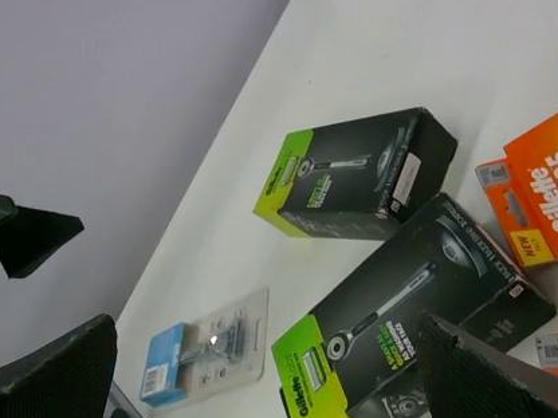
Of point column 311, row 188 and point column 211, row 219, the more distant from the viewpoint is point column 211, row 219.
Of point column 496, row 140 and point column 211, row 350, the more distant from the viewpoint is point column 211, row 350.
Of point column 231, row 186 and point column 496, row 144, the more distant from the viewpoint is point column 231, row 186.
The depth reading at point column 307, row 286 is 0.51 metres.
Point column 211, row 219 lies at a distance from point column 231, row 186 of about 0.05 metres.
